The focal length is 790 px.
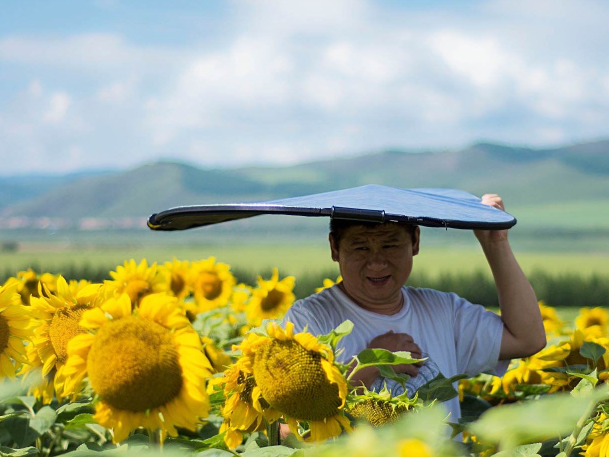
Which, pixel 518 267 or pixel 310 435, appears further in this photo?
pixel 518 267

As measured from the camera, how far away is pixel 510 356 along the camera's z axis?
3.48 meters

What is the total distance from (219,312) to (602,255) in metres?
14.3

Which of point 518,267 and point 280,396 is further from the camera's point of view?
point 518,267

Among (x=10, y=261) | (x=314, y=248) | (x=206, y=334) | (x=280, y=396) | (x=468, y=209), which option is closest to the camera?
(x=280, y=396)

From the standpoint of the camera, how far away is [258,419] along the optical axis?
82.3 inches

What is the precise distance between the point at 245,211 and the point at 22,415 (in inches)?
41.2

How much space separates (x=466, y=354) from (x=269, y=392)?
1.86 meters

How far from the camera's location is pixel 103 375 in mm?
1494

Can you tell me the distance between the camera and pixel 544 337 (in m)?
3.44

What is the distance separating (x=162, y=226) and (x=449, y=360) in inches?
52.9

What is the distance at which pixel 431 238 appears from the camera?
4051 millimetres

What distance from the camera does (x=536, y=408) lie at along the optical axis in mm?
869

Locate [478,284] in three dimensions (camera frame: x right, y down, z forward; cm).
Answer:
(228, 74, 1019)

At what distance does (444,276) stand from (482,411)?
22.2ft

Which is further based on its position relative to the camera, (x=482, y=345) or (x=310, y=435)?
(x=482, y=345)

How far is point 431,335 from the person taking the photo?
3.43 metres

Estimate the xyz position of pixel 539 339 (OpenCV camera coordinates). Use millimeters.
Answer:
(1044, 494, 3434)

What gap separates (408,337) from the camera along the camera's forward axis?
3.03 m

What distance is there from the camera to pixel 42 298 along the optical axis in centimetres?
245

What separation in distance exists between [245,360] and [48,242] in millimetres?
12413

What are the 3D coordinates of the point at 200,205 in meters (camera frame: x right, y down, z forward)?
(-0.37, -0.08, 2.91)

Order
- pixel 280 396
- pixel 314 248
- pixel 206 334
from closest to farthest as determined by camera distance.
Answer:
pixel 280 396 < pixel 206 334 < pixel 314 248
